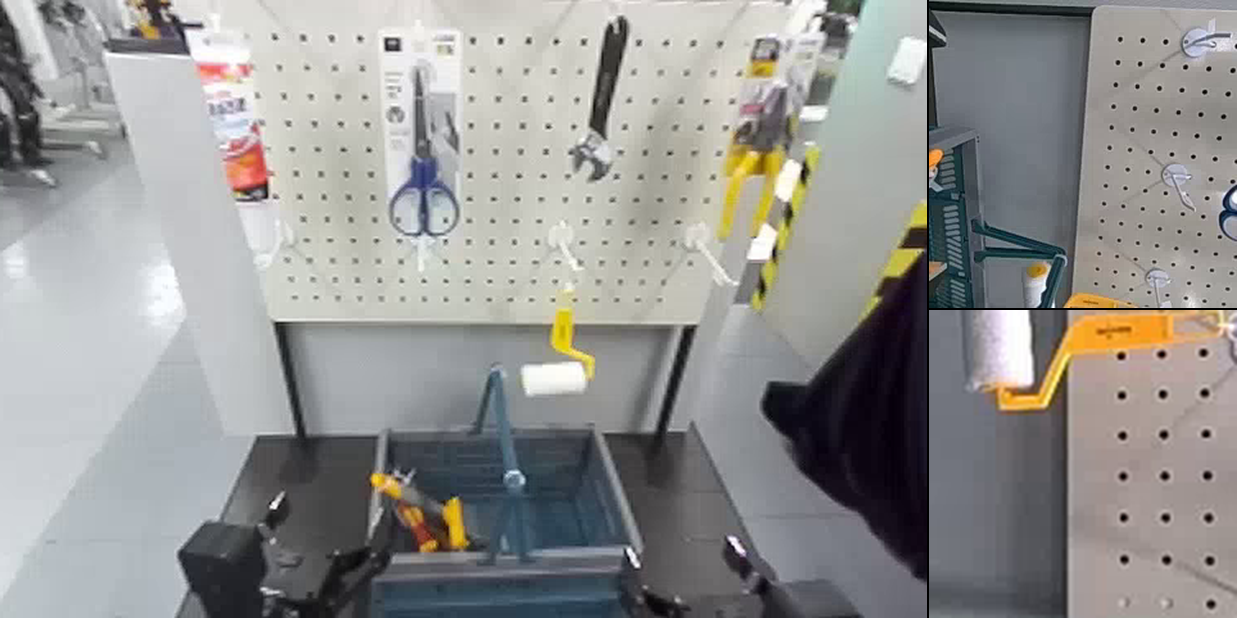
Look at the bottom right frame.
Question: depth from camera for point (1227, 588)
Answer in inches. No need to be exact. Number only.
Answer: 17

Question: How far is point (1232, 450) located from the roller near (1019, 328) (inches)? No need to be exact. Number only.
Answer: 7

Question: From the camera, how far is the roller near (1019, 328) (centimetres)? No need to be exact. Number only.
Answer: 36

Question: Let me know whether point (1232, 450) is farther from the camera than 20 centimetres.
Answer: yes

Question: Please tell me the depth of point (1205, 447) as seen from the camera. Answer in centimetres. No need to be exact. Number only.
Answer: 43

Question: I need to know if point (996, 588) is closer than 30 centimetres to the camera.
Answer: no

